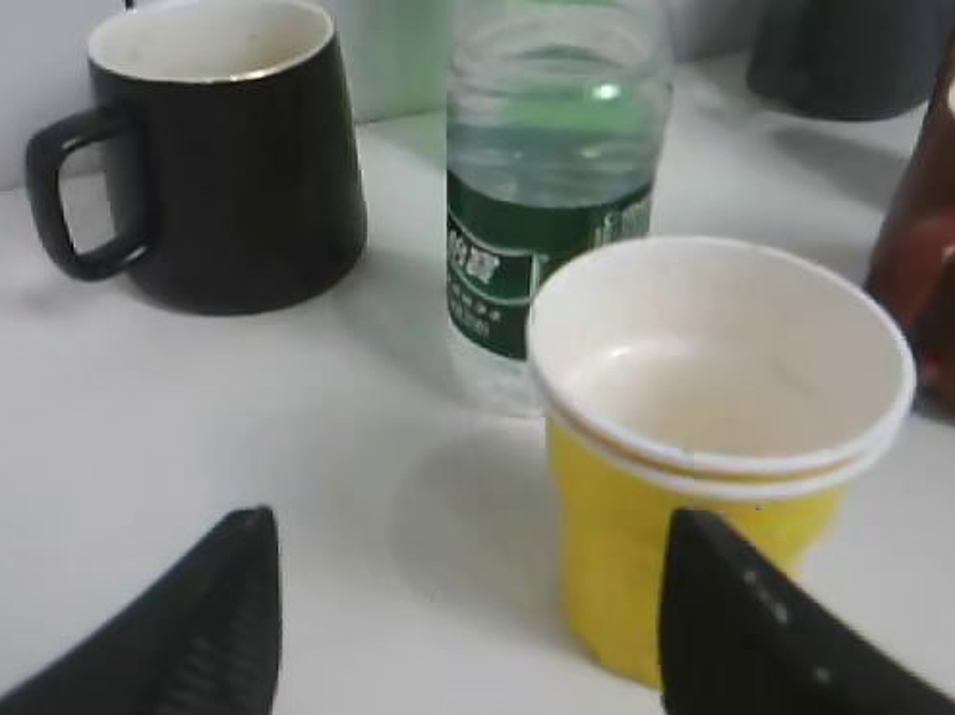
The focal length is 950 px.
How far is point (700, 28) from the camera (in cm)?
50.4
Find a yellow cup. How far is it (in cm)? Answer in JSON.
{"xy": [720, 375], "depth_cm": 21.8}
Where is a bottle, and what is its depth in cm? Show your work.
Location: (559, 57)
Opposite edges: (448, 152), (659, 154)
Size in pixels = √((659 - 448)² + (154 - 152)²) = 211 px
Real size ≈ 5.4 cm
Distance = focal length · real size / size in pixels = 950 · 5.4 / 211 = 24.3 cm
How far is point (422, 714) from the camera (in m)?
0.209
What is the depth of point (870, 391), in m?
0.184
